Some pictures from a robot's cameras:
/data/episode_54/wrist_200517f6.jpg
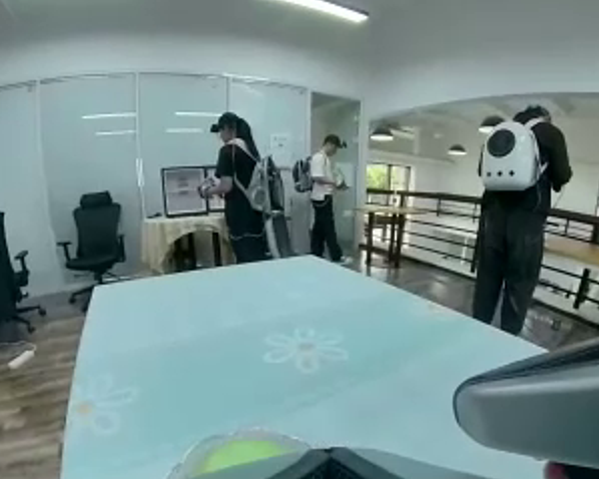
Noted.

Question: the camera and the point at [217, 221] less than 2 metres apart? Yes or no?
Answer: no

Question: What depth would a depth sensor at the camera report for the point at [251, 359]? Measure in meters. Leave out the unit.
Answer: 0.47

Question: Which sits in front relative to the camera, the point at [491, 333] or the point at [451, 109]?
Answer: point at [491, 333]

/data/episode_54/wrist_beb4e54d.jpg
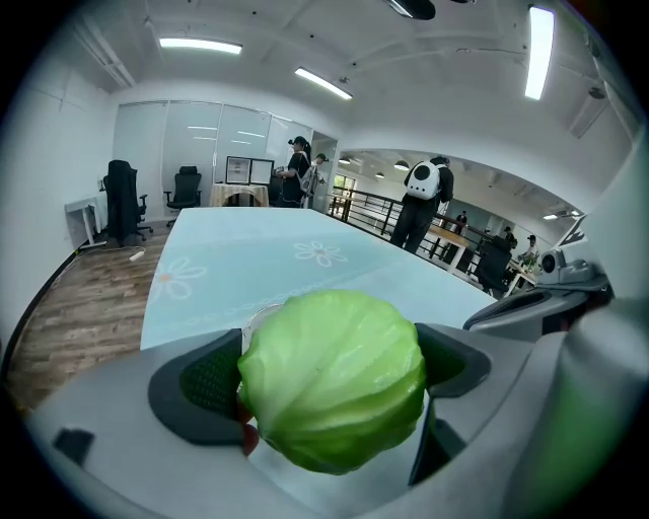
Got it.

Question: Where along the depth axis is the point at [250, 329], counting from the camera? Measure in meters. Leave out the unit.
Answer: 0.16

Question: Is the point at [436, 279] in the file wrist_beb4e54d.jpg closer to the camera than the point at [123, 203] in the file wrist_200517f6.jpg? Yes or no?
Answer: yes

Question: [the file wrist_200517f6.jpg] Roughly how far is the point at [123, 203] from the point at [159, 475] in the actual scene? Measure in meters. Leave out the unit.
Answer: 3.52

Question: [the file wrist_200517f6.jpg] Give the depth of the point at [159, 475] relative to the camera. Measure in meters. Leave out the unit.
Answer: 0.24

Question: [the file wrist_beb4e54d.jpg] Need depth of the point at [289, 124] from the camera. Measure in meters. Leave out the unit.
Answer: 2.90

